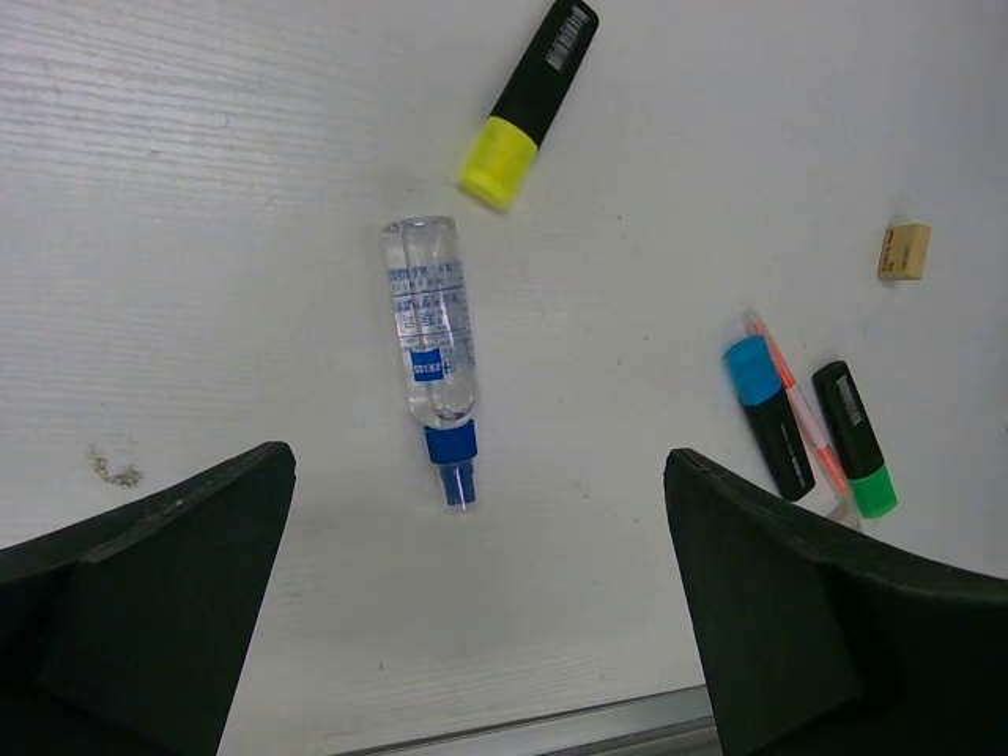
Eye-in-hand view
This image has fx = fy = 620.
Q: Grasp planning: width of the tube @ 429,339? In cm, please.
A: 3.0 cm or so.
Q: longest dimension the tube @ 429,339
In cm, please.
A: It comes to about 12.8 cm.
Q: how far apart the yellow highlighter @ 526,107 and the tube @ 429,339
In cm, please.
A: Roughly 11.6 cm.
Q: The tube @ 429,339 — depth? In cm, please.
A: Around 25.8 cm.
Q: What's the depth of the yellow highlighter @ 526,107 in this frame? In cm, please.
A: Close to 27.7 cm.
